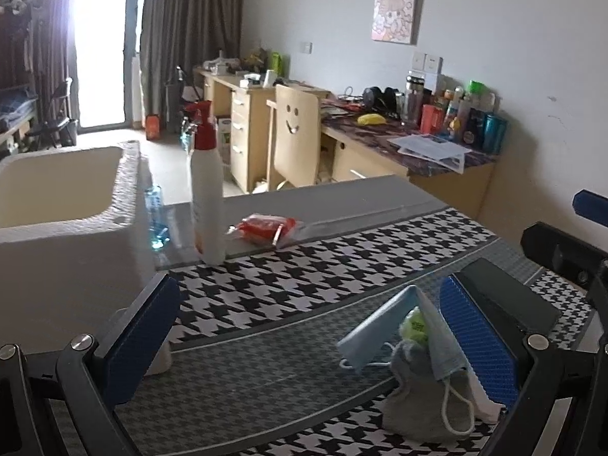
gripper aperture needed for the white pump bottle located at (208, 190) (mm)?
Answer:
Approx. 38 mm.
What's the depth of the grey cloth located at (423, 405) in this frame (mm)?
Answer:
Approx. 208 mm.
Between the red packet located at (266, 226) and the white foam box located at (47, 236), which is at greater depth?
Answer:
The red packet.
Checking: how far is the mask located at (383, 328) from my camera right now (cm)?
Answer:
Approx. 24.9 cm.
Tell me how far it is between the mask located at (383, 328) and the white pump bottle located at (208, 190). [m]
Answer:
Approx. 0.229 m.
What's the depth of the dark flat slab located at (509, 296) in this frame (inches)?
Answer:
Approx. 13.2 in.
